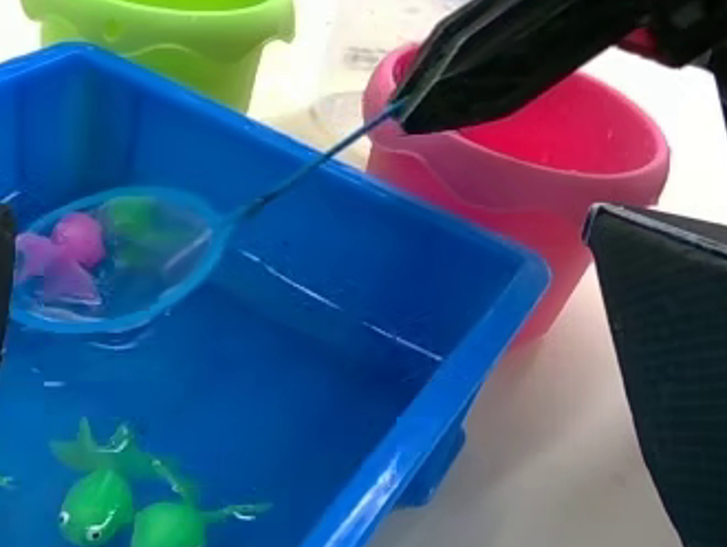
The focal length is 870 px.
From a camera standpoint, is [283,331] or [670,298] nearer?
[670,298]

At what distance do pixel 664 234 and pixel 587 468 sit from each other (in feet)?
0.743

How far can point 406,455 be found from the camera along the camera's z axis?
18.8 centimetres

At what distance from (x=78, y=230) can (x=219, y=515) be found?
4.21 inches

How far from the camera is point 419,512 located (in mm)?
262

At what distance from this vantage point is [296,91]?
50.3cm

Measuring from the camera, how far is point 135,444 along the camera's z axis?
0.243 meters

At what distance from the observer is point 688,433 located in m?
0.083

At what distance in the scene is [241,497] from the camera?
0.238 meters

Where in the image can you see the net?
[115, 256]

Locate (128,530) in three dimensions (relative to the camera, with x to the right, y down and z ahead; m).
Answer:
(-0.060, 0.066, 0.219)

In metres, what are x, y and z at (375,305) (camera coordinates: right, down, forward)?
(0.003, 0.010, 0.280)

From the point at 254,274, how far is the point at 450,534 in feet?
0.357

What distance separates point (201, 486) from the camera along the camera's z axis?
237 mm

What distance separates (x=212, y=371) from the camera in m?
0.279

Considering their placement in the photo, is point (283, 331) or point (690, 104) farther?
point (690, 104)

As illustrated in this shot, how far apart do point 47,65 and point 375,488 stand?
0.198 meters

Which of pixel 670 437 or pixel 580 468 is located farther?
pixel 580 468
